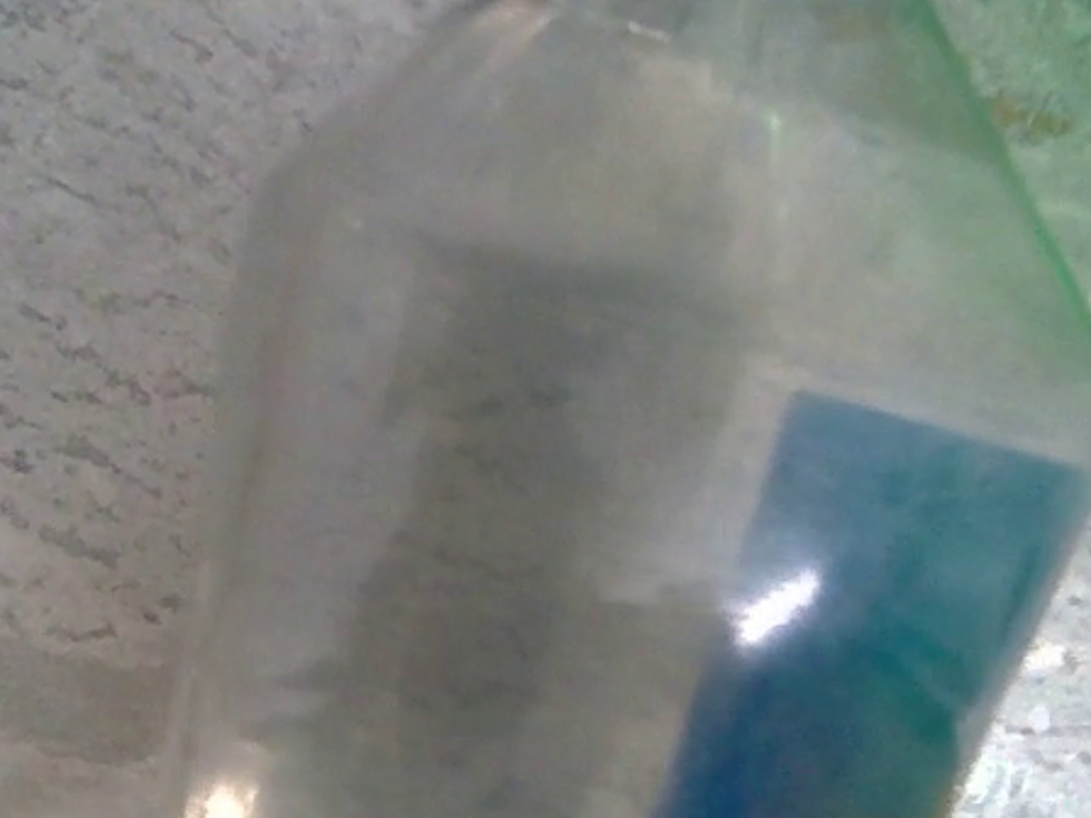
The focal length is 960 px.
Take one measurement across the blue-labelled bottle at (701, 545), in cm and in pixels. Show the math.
Real size ≈ 9.3 cm
Edge pixels: (213, 475), (1049, 595)
Size in pixels = √((1049 − 213)² + (595 − 475)²) = 845 px
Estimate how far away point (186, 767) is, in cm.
11.0
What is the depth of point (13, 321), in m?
0.097
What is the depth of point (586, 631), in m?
0.093
